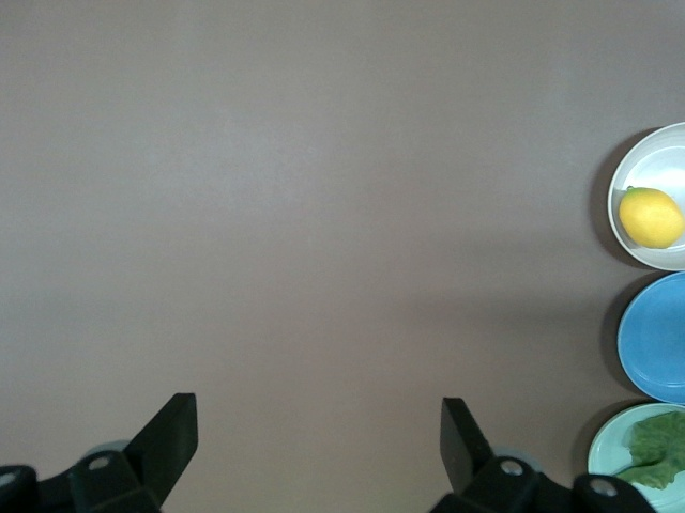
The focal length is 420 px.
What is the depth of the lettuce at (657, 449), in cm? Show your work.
Physical size ≈ 11.7 cm
Endpoints: (647, 485), (669, 412)
Size in pixels = √((669 − 647)² + (485 − 412)²) = 76 px
Depth = focal length × physical size ÷ size in pixels = 420 × 11.7 ÷ 76 = 64.7 cm
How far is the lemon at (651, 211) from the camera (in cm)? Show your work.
Physical size ≈ 7.8 cm
Endpoints: (651, 188), (651, 248)
Size in pixels = 248 − 188 = 60 px
Depth = focal length × physical size ÷ size in pixels = 420 × 7.8 ÷ 60 = 54.6 cm
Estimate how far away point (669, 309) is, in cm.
58.6
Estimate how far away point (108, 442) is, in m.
0.682
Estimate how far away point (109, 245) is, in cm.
63.2
